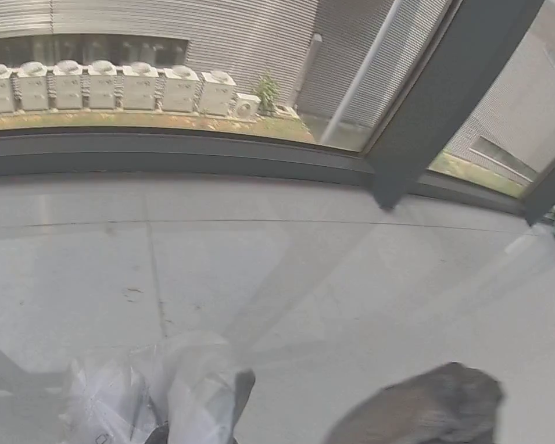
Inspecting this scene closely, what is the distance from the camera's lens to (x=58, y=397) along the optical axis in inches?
10.44

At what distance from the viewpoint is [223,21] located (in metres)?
0.51

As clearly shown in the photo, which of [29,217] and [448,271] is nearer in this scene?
[29,217]

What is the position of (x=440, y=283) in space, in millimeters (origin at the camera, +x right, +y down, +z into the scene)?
(439, 147, 791)

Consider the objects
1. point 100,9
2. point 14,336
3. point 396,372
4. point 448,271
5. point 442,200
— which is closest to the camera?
point 14,336

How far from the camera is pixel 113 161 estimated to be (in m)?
0.53

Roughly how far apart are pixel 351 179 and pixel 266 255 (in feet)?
1.38

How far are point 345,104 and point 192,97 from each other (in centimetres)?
38.2

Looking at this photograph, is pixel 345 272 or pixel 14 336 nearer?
pixel 14 336

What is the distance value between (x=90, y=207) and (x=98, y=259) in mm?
118

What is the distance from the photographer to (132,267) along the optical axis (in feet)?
1.43

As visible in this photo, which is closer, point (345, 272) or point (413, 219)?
point (345, 272)

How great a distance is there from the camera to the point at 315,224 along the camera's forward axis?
709 millimetres

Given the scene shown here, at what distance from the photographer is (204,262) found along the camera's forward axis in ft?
1.66

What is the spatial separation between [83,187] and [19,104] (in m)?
0.21

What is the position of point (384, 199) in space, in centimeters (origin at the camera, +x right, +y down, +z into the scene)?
(29.9, -6.6, 87.4)

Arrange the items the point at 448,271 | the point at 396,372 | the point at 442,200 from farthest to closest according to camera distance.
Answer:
the point at 442,200, the point at 448,271, the point at 396,372

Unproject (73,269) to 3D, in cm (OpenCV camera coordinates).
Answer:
(-30.5, 6.5, 38.6)

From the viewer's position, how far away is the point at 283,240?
0.63m

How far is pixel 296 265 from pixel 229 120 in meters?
0.35

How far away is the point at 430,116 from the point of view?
0.74m

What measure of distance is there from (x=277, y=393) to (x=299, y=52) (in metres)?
0.64

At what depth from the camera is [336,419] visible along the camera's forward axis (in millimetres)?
425
